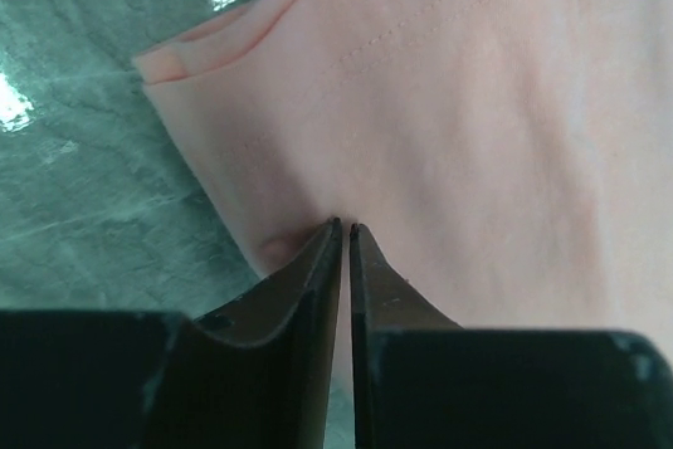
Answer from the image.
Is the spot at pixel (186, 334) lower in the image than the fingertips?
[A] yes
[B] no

[A]

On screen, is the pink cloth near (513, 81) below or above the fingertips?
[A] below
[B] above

[B]

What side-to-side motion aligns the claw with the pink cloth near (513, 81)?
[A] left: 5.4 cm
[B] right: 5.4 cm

[B]

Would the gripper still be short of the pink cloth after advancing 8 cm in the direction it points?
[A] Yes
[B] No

[B]

